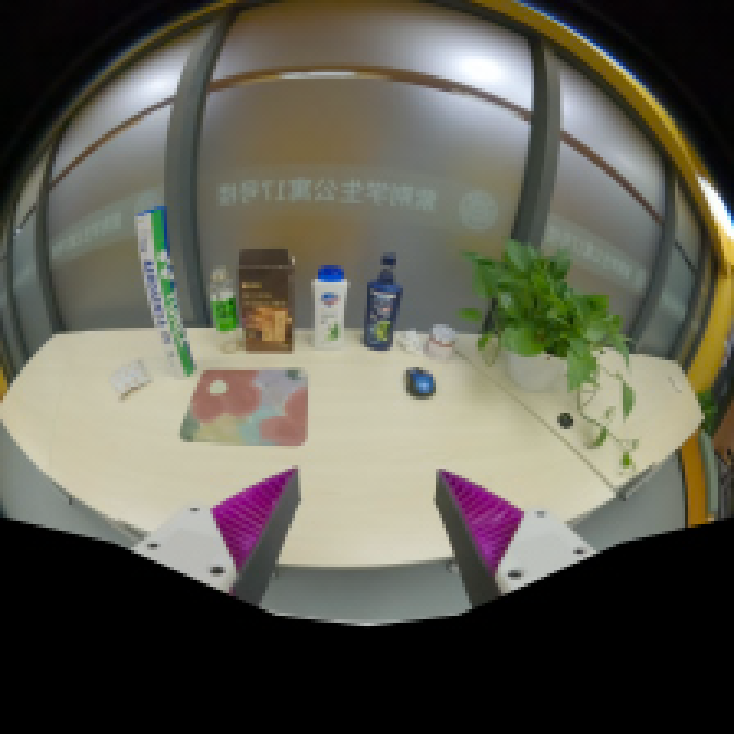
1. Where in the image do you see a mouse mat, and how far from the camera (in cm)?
(247, 404), 54 centimeters
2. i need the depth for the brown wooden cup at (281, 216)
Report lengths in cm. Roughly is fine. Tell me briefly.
I don't see a brown wooden cup.
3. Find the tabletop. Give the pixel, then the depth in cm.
(362, 453), 48 centimeters
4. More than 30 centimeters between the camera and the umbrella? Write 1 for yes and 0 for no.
The camera can't see the umbrella from here.
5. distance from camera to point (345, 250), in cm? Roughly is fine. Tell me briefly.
Close to 74 centimeters.
